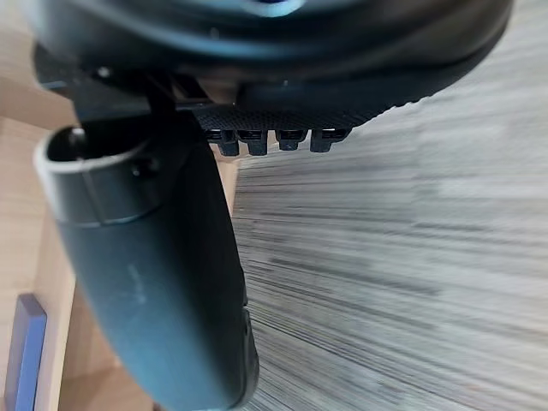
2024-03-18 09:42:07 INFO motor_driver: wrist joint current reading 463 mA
Between the surface at (265, 236) and the surface at (328, 50), how far is it? (in cm) Spell it out.
eighty centimetres
What is the distance between the surface at (260, 284) and the point at (23, 351), measured point to point? (in cm) Spell it out.
fifty-nine centimetres
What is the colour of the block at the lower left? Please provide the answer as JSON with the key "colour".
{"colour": "blue"}
Does the point at (23, 351) or the surface at (267, 389) sit farther from the camera?
the surface at (267, 389)
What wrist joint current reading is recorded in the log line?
463 mA
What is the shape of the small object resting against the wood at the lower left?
The object is rectangular.
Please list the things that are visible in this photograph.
The photograph shows dark gripper parts, a blue block, a light wooden structure and a grey streaked surface.
